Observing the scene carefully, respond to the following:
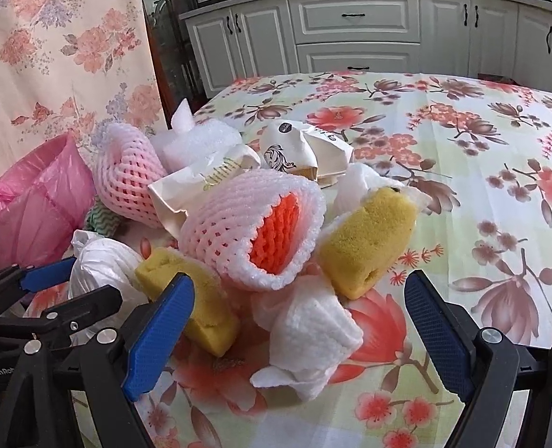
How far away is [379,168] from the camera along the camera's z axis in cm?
26.4

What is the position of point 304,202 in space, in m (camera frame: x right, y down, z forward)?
(0.014, -0.010, 0.139)

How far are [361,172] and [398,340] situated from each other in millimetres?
113

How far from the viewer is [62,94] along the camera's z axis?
45.5 cm

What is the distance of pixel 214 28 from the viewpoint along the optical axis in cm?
157.9

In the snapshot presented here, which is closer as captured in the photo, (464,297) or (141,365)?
(141,365)

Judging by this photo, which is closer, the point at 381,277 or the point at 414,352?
the point at 414,352

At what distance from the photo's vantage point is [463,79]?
38.5 cm

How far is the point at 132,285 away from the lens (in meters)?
0.18

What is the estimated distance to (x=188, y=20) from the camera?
1.58 m

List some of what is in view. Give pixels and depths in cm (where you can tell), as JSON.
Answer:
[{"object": "floral curtain", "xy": [14, 28]}, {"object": "foam net", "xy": [260, 237]}, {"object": "tablecloth", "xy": [536, 194], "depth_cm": 19.3}]

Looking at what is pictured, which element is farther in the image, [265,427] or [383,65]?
[383,65]

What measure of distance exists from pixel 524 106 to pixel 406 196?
0.39m

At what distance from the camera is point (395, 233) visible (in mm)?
132

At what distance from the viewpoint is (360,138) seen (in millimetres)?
307

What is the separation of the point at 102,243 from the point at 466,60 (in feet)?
5.85

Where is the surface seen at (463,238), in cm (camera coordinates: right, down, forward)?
(14.1, 1.3, 18.9)

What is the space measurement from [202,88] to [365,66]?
132.6 cm
